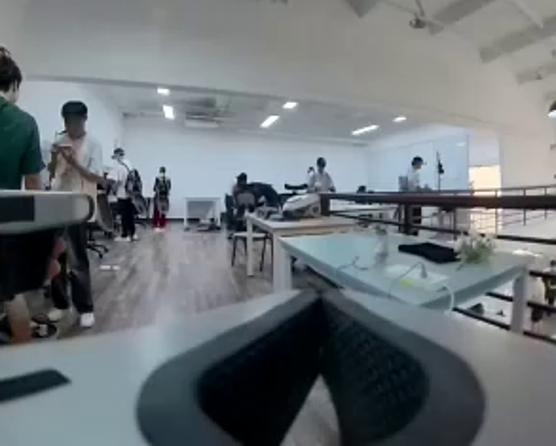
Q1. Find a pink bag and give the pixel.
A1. I can't answer that: there isn't a pink bag in the photo.

Q2. Is a distant table visible? Yes or no?
A2. yes

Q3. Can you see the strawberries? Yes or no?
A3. no

